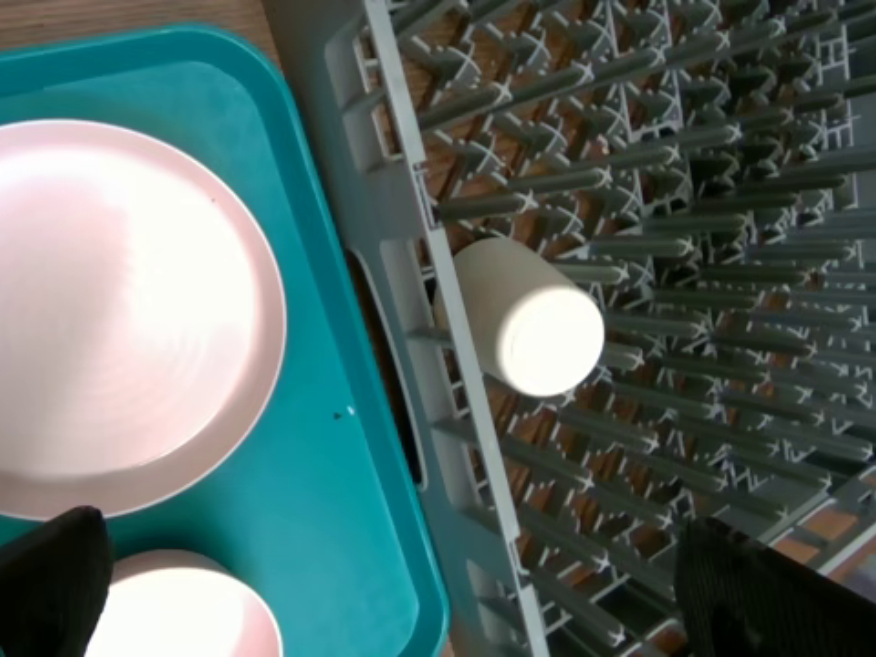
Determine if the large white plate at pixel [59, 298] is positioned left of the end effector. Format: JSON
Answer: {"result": true}
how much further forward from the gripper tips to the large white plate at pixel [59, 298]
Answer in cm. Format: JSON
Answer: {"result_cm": 18.9}
